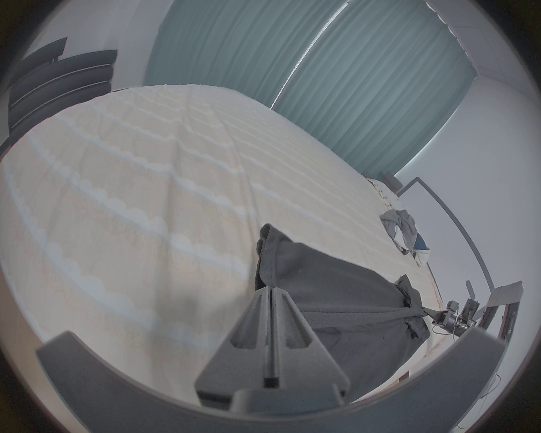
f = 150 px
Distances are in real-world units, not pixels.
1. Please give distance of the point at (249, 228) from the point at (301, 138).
It comes to 73.7 cm.
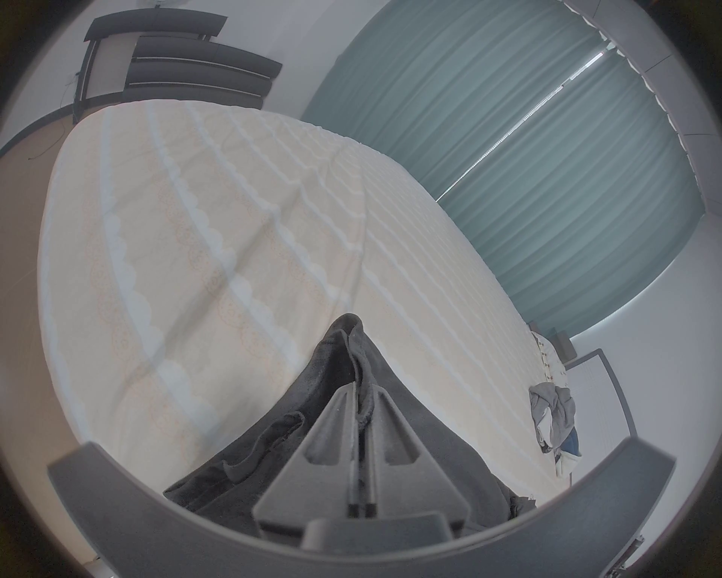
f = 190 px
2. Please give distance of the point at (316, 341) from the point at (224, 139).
It comes to 33.9 cm.
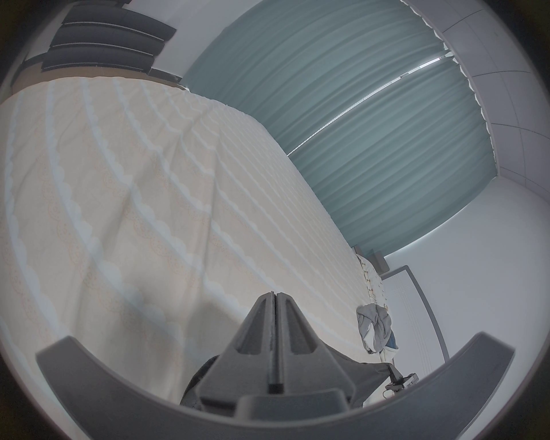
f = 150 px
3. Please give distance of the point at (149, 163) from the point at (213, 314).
It comes to 22.7 cm.
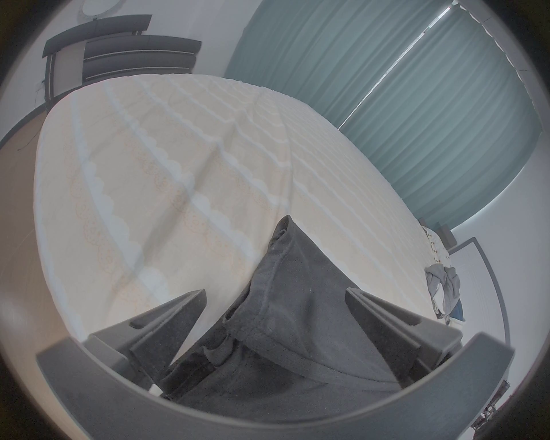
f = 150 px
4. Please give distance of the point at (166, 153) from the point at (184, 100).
It comes to 19.4 cm.
